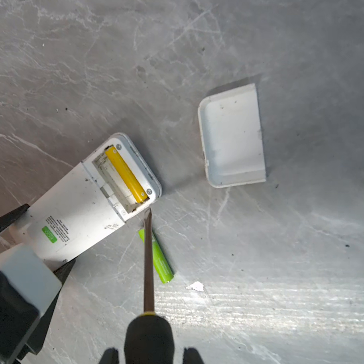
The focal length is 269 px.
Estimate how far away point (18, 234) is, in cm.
23.7
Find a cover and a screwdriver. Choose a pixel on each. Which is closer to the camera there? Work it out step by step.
Cover: pixel (232, 136), depth ≈ 17.8 cm
Screwdriver: pixel (148, 262), depth ≈ 14.1 cm
Depths: 14.1 < 17.8
Closer: screwdriver
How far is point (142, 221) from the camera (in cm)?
21.5
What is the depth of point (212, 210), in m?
0.19
